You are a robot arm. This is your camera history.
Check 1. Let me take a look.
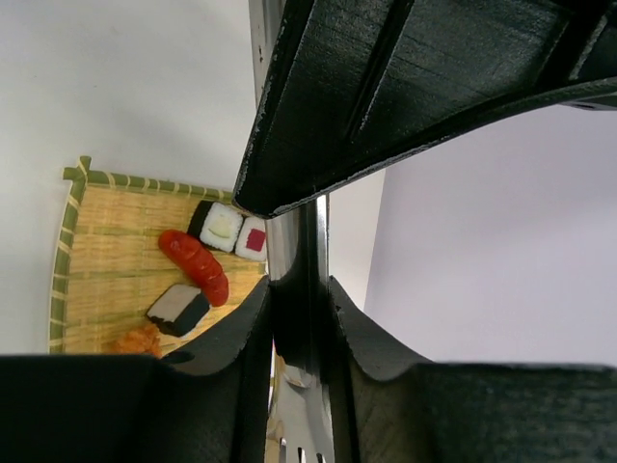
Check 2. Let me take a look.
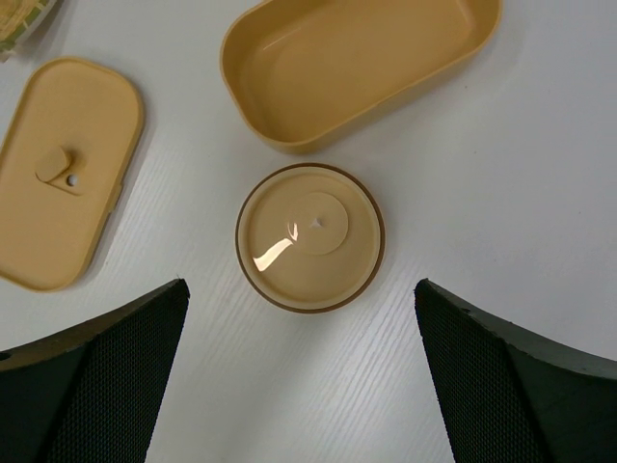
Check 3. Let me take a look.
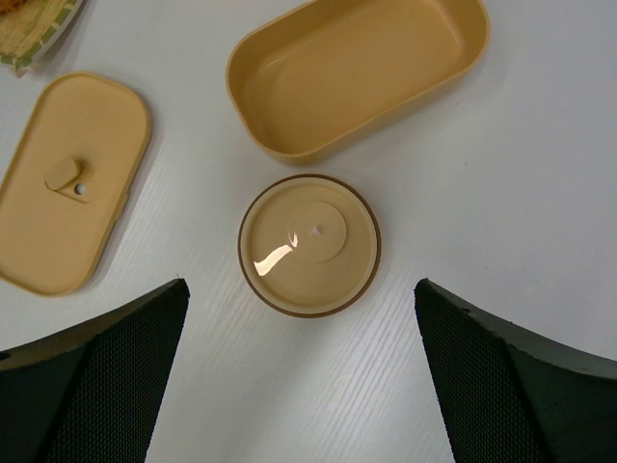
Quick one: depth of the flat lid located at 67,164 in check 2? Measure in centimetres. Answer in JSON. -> {"answer_cm": 29.5}
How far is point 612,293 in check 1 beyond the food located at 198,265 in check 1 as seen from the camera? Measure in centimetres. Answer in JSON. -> {"answer_cm": 12.2}
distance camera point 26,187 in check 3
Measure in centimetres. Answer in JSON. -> {"answer_cm": 31.7}
